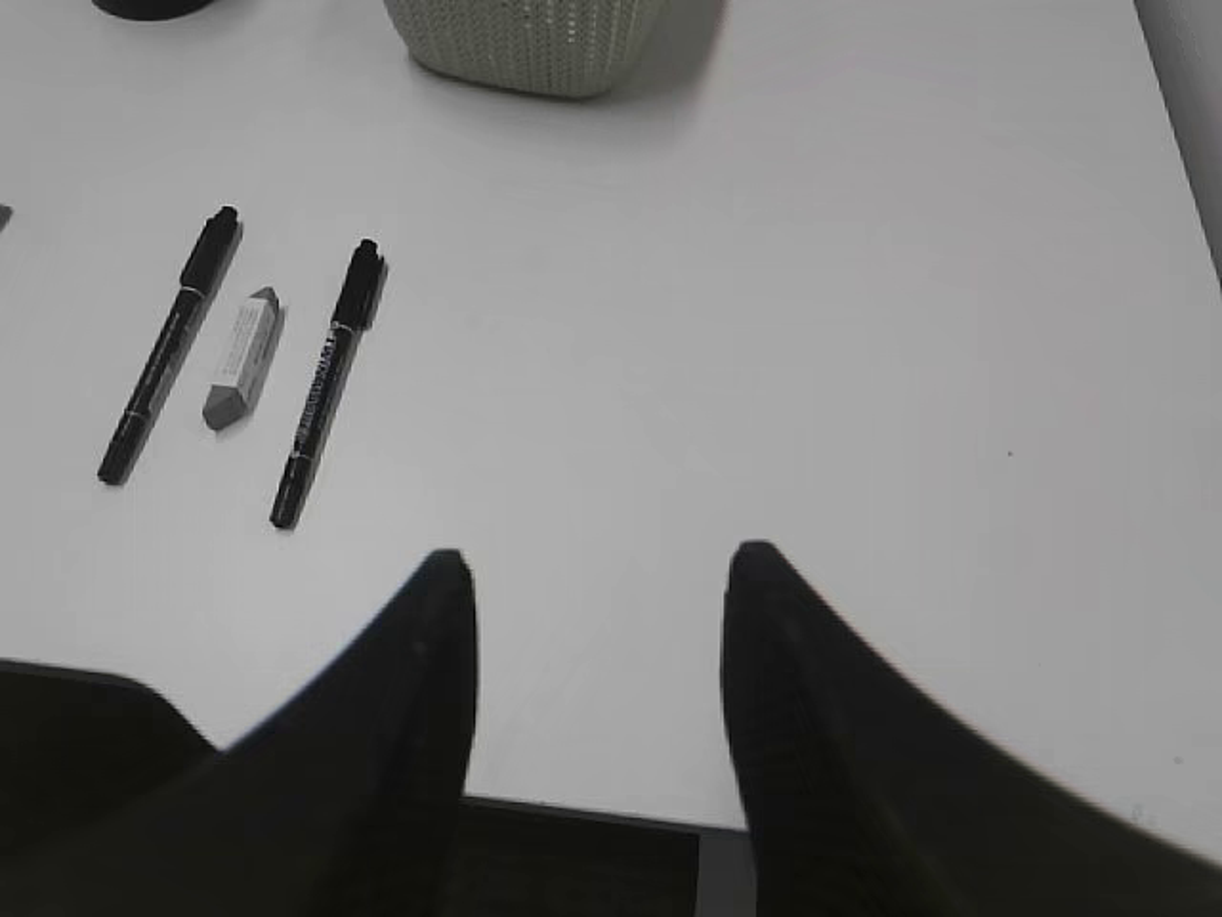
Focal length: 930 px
Give me the longest visible dimension of the eraser at (239, 377).
(A) 22.5 inches
(B) 10.8 inches
(C) 2.5 inches
(D) 5.2 inches
C
What's the actual width across the eraser at (239, 377)?
0.7 inches
Of the eraser at (239, 377) and the pen holder at (569, 48), which has the smaller depth?
(A) the pen holder
(B) the eraser
B
